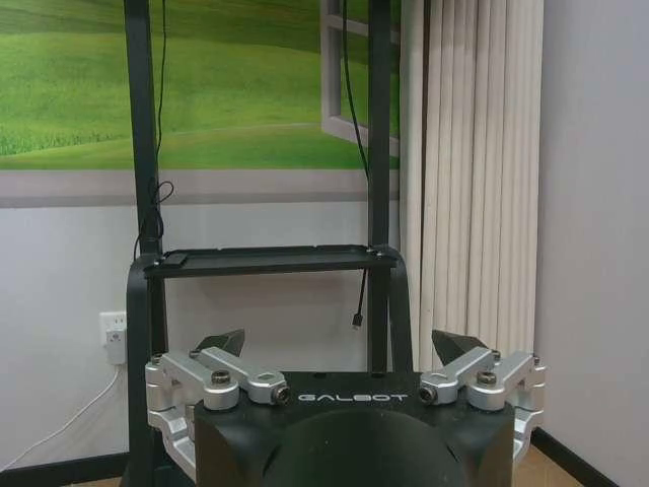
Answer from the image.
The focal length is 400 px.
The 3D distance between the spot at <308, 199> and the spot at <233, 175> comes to 0.20 meters.
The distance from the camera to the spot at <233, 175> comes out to 0.99 meters.
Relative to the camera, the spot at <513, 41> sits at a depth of 0.97 meters.
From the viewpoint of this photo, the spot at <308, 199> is 1.04 meters away.
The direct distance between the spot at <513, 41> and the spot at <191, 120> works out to 0.81 meters.
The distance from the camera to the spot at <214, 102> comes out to 0.95 meters.
